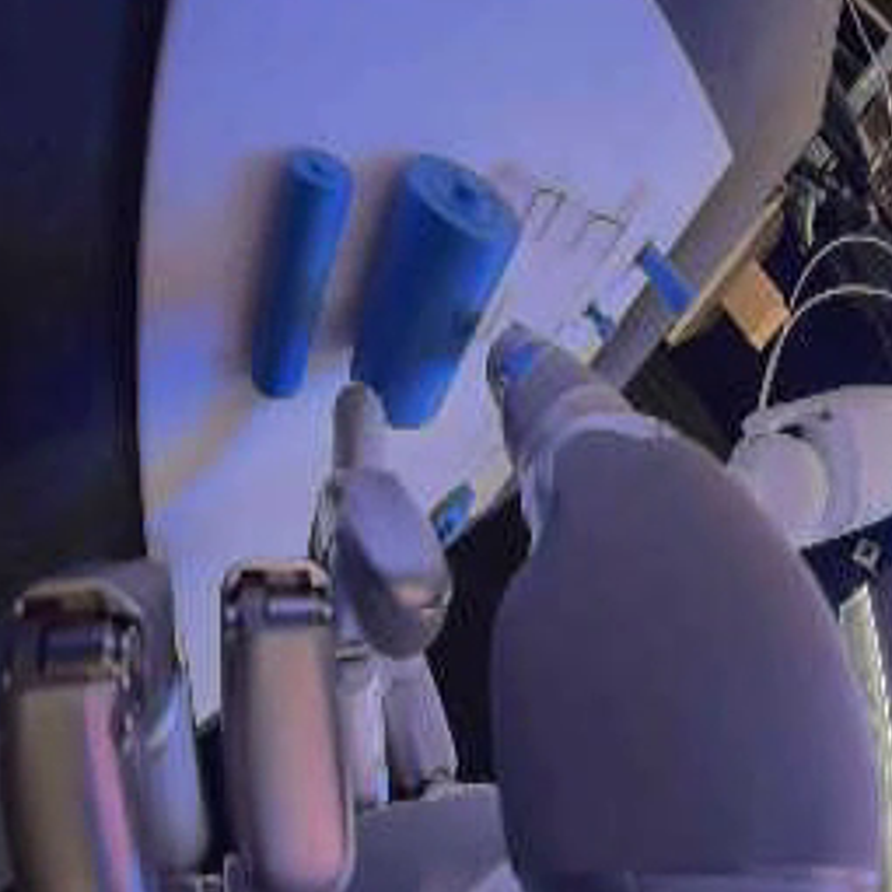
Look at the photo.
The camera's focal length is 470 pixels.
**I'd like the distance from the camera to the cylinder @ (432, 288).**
10.9 cm.

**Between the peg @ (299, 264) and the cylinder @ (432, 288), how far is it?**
3.4 cm.

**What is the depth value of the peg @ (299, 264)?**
8.8 cm.

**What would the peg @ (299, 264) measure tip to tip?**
4.7 cm.

